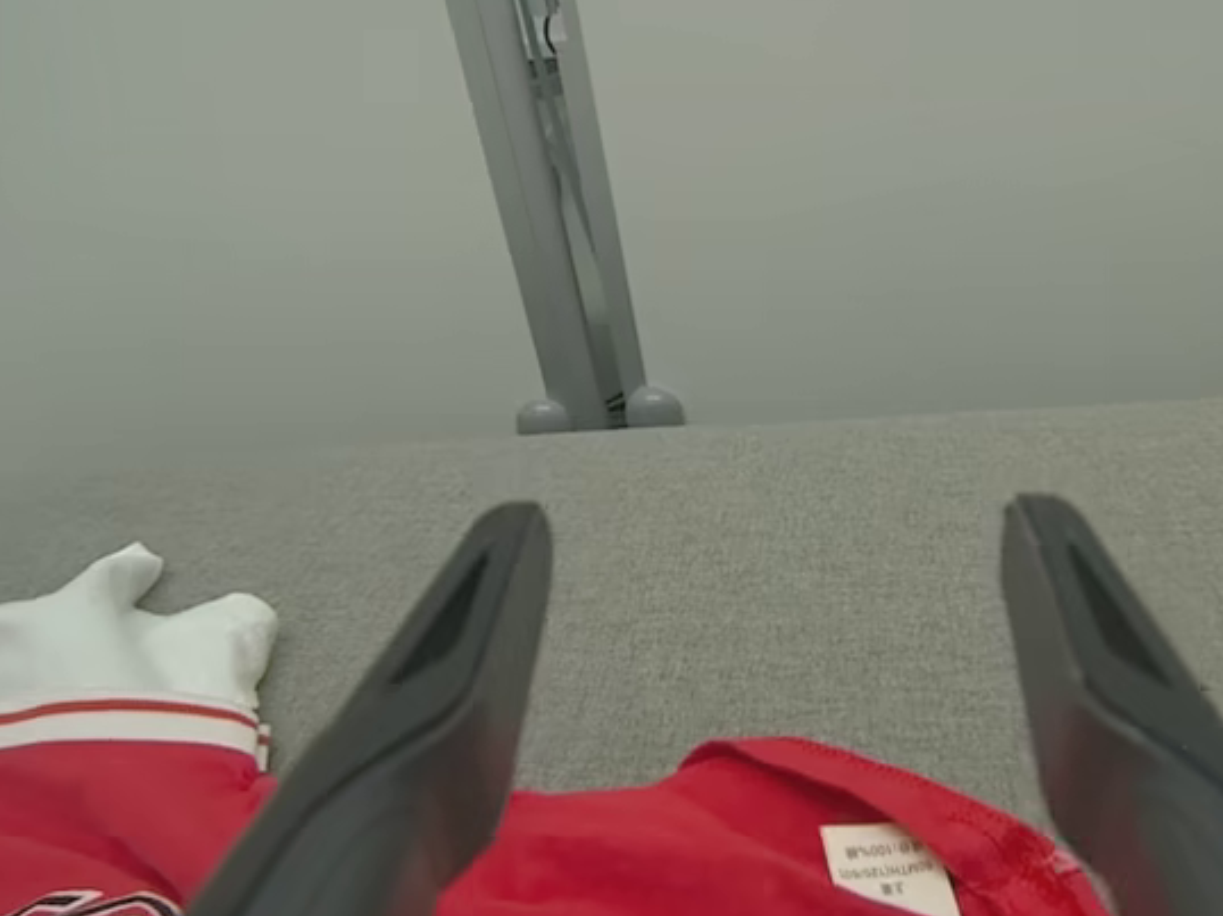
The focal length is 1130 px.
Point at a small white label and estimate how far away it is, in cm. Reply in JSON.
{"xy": [880, 848], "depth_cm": 24.1}
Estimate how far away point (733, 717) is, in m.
0.298
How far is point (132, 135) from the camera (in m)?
0.714
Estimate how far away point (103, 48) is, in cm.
68.7
